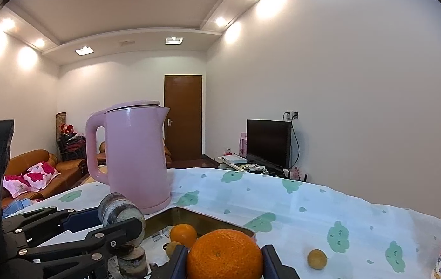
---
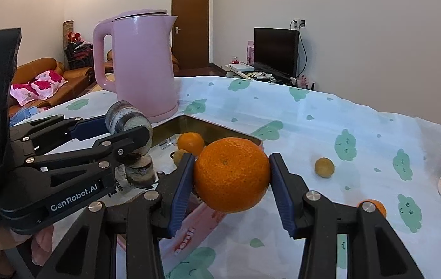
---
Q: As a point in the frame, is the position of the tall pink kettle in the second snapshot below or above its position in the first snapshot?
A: above
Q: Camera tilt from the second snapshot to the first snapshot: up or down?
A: up
